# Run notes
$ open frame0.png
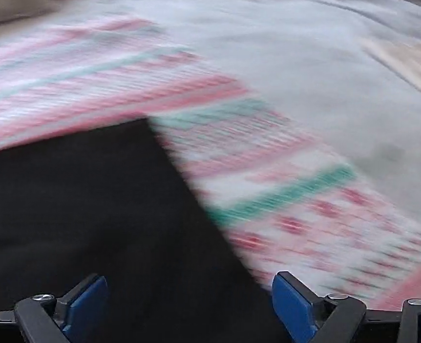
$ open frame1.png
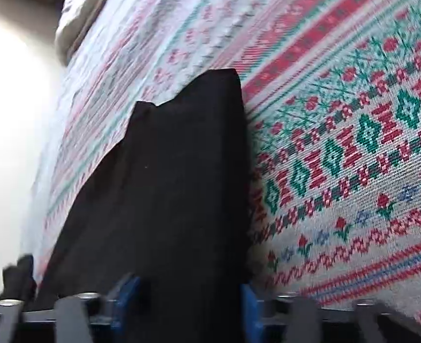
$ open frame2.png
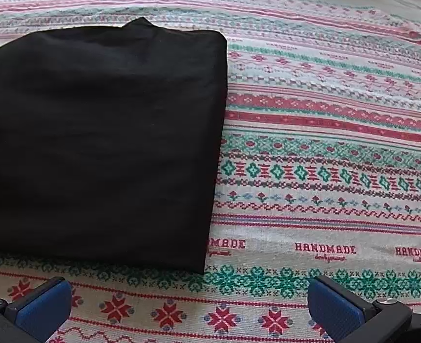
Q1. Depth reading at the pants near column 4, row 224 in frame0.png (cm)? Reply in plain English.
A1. Roughly 21.7 centimeters from the viewpoint.

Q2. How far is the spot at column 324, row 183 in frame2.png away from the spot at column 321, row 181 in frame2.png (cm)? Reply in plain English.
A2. Roughly 0.2 centimeters in a straight line.

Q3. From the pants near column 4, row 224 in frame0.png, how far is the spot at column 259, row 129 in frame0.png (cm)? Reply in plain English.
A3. Roughly 21.5 centimeters.

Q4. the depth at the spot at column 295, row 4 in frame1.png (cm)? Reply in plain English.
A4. About 18.2 centimeters from the camera.

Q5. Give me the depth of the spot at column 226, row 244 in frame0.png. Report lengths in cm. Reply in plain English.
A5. I'd estimate 20.9 centimeters.

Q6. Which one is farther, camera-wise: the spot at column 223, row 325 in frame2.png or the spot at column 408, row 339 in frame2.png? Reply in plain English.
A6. The spot at column 223, row 325 in frame2.png, it's more distant.

